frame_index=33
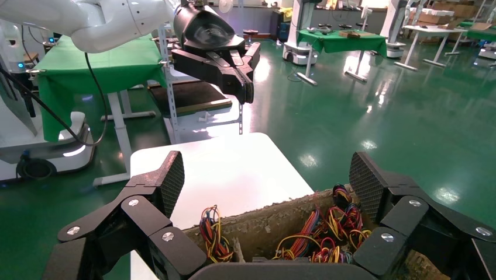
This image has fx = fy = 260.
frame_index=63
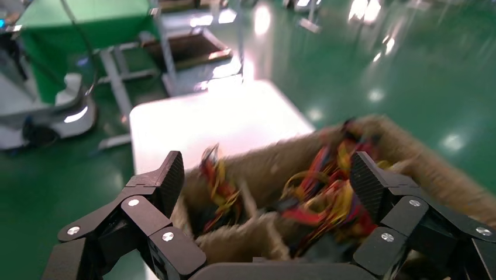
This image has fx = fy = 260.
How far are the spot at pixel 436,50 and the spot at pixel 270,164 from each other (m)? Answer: 3.46
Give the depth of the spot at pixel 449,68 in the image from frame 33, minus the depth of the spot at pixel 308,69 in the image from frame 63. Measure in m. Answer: 1.96
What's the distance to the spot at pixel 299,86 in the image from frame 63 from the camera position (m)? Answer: 2.37
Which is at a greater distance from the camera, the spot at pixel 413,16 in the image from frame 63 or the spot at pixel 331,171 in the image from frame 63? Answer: spot at pixel 413,16 in the image from frame 63
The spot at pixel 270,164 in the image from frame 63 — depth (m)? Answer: 0.42
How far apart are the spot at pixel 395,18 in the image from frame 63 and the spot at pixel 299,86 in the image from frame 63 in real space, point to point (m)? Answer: 2.69
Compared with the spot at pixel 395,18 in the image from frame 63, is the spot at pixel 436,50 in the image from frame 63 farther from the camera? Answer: no
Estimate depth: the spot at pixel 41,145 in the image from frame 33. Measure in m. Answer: 1.66
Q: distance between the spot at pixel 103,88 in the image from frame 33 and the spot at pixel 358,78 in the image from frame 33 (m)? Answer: 3.57
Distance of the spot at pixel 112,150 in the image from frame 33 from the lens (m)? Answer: 2.15
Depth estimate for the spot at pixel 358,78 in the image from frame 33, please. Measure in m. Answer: 3.86
